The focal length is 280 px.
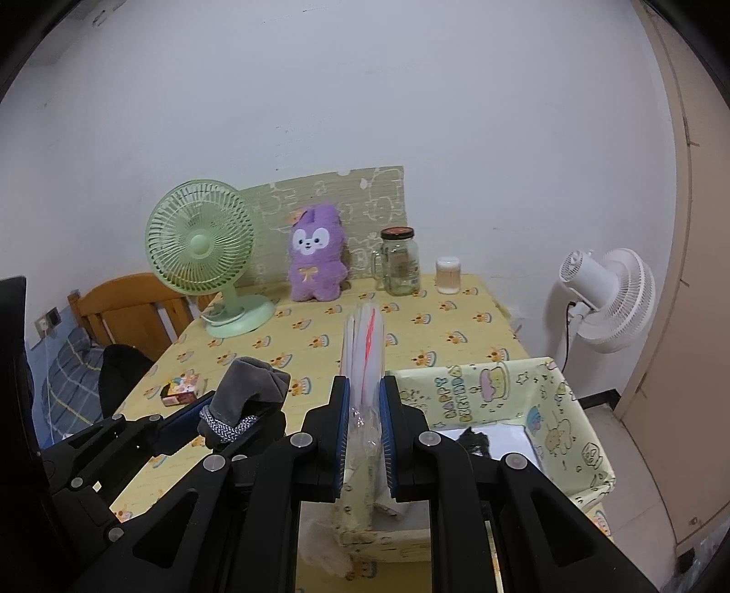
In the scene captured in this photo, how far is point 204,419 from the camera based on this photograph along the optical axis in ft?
0.401

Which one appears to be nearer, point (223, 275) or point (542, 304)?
point (223, 275)

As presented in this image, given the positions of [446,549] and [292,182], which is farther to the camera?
[292,182]

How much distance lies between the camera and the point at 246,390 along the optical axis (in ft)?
0.401

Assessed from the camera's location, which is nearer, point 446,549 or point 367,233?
point 446,549

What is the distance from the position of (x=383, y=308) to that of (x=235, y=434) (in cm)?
48.5

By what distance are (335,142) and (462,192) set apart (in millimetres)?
334

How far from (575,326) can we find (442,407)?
59.3cm

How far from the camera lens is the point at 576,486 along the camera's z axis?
149mm

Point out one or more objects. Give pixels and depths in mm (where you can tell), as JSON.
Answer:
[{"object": "paper-lined box", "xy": [561, 411], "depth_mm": 197}, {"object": "clear plastic bag", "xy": [363, 347]}]

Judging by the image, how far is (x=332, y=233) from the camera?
0.618 m

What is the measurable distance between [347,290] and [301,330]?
0.183 m

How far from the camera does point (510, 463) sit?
6.4 cm

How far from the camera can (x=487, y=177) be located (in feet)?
1.946

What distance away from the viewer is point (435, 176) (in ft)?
1.990

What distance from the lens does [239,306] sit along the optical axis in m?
0.627

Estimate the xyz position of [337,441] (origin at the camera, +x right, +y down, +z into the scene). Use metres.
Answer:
(-0.008, 0.040, 0.081)

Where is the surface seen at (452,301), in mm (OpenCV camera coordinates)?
(190, -27, 574)
